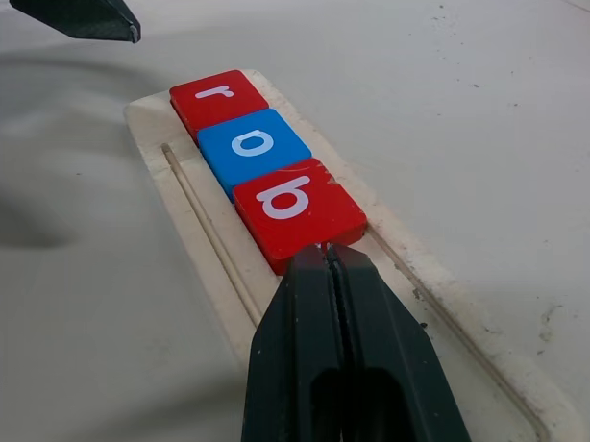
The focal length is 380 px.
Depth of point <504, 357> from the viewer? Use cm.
8.9 centimeters

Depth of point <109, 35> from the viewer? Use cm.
12.7 centimeters

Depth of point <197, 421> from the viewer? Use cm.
8.3 centimeters

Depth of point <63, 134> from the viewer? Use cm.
14.5 centimeters

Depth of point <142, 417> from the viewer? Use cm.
8.4 centimeters

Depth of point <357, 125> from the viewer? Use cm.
14.7 centimeters

